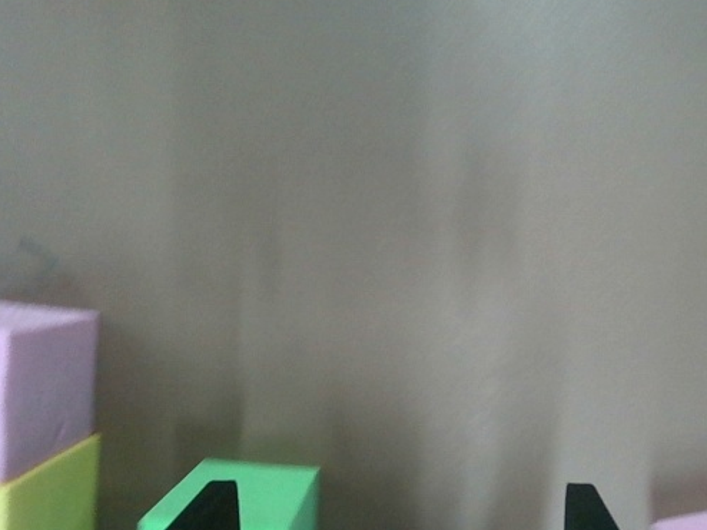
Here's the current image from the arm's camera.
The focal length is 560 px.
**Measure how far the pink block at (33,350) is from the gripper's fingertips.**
Roughly 17.6 centimetres.

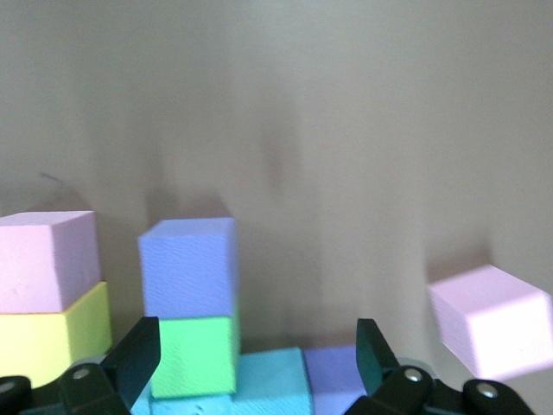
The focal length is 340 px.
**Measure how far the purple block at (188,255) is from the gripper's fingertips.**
Roughly 8.8 centimetres.

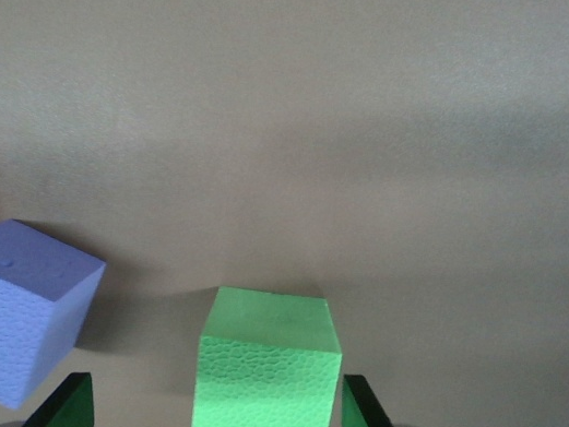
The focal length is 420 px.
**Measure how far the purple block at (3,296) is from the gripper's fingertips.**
Roughly 10.3 centimetres.

